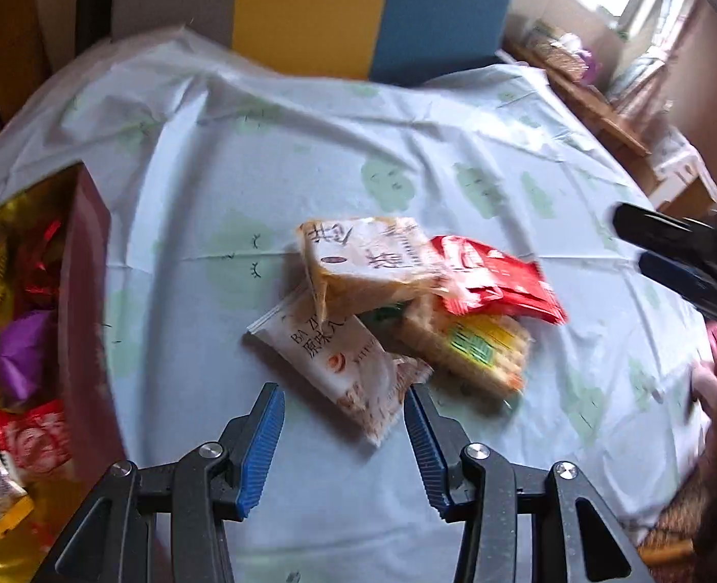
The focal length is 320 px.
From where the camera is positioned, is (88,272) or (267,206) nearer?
(88,272)

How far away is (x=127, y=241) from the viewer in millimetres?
165

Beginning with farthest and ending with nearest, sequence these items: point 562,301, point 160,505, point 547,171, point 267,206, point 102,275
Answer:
1. point 547,171
2. point 562,301
3. point 267,206
4. point 102,275
5. point 160,505

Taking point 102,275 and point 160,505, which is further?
point 102,275

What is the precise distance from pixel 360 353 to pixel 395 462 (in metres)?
0.061

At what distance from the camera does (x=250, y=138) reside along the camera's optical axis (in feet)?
0.757

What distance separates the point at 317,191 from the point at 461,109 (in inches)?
10.61

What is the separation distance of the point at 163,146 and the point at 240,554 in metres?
0.291

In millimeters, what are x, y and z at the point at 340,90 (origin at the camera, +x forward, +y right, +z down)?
(301, -17, -226)

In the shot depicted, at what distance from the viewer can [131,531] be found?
40 mm

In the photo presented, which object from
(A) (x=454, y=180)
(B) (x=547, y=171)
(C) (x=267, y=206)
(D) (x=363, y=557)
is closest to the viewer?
(D) (x=363, y=557)

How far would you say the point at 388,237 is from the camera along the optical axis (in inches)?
6.64

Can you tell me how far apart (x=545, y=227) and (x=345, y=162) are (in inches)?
8.08

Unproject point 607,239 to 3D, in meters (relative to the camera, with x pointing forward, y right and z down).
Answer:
(0.307, 0.323, -0.072)

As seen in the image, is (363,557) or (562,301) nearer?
(363,557)

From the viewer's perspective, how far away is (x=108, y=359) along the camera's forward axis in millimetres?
129

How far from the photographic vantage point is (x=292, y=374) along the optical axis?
15.4 cm

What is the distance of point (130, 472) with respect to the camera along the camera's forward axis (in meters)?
0.056

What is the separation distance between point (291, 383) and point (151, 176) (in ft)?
0.616

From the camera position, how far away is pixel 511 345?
17.6 centimetres

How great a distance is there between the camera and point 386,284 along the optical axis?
0.481ft

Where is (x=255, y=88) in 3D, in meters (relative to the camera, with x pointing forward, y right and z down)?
(0.272, -0.106, -0.219)

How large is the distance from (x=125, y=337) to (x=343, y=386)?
12.9cm
